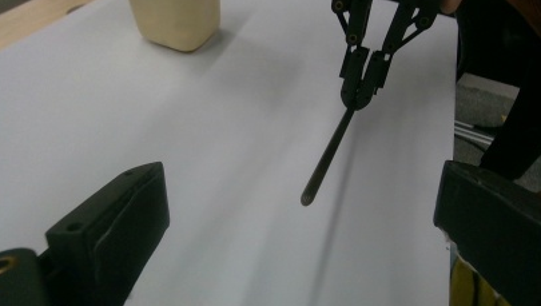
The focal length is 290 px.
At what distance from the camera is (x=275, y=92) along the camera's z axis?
32.3 cm

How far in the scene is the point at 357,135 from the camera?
0.297 metres

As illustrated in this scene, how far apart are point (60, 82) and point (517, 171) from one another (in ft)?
2.233

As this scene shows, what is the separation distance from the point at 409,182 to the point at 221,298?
7.54 inches

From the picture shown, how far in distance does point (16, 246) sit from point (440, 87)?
0.447 meters

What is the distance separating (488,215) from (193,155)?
9.03 inches

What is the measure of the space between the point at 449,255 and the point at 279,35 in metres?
0.320

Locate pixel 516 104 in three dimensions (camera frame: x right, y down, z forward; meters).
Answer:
(0.384, -0.075, 0.448)

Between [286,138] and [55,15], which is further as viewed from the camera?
[55,15]

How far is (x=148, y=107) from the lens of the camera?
0.954ft

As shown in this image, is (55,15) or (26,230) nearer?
(26,230)

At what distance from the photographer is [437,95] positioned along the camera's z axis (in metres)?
0.350

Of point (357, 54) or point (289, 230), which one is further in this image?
point (289, 230)

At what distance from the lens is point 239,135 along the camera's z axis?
0.921 ft

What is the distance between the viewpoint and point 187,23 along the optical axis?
1.029 feet

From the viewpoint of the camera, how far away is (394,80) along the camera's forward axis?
1.177 ft

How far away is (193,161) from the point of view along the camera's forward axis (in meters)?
0.258

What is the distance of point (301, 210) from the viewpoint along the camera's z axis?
24.0 centimetres

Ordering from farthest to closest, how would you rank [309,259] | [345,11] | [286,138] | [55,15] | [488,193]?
1. [55,15]
2. [286,138]
3. [309,259]
4. [345,11]
5. [488,193]

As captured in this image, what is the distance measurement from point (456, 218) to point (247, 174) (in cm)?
19.2

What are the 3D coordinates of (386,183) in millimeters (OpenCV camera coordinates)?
(106, 28, 264)

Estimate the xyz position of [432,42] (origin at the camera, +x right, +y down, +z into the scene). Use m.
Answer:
(0.240, -0.165, 0.426)

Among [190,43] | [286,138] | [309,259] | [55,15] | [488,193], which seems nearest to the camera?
[488,193]
